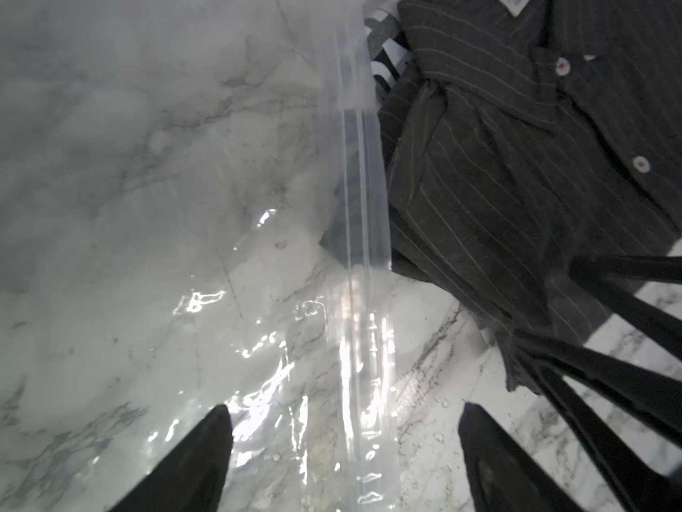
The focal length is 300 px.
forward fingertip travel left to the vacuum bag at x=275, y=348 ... 7.1cm.
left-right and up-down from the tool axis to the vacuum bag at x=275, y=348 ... Left: 3.9cm / down: 4.1cm.
